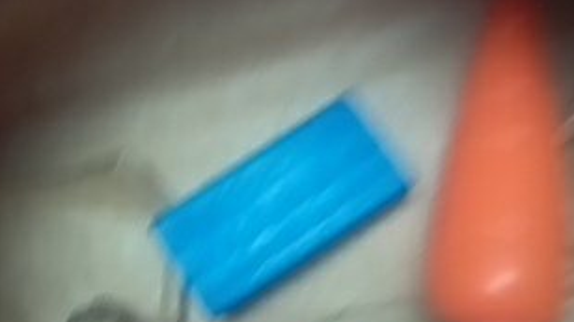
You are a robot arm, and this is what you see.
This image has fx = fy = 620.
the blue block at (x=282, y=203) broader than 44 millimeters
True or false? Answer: false
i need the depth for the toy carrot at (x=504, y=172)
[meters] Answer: 0.138 meters
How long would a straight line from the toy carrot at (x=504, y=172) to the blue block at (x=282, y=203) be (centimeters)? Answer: 5.2 centimeters
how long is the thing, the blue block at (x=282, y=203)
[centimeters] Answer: 6.0 centimeters
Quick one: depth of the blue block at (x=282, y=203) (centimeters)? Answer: 15.4 centimeters
